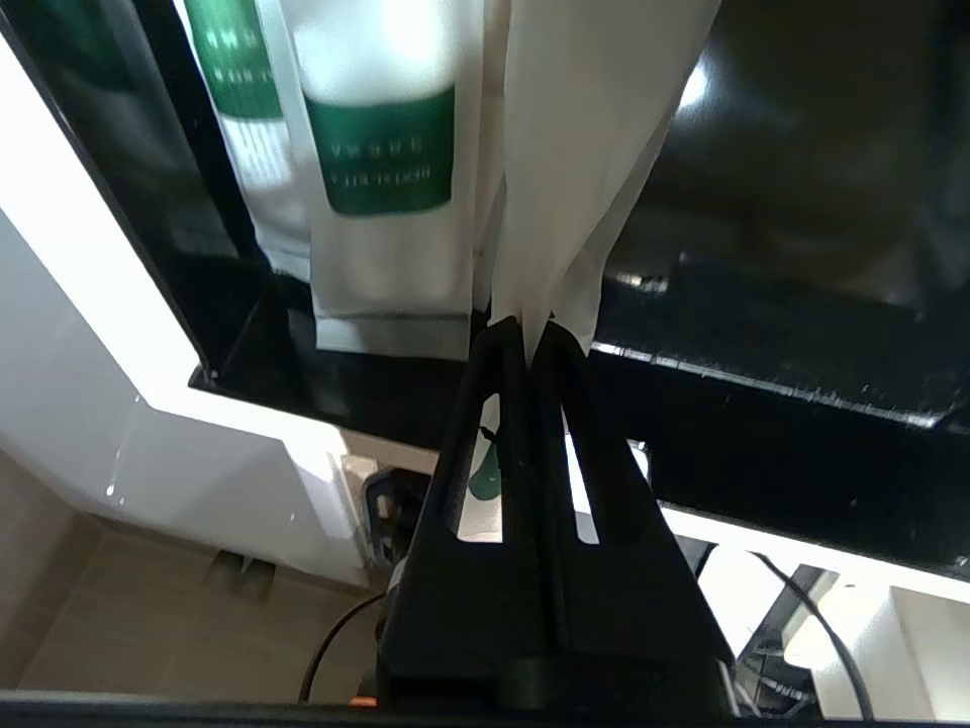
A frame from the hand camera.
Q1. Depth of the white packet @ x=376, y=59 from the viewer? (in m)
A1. 0.104 m

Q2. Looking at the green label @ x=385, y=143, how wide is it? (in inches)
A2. 1.0 in

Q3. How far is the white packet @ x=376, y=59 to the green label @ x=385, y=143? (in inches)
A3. 0.6 in

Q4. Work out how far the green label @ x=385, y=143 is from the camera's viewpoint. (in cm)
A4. 11.7 cm

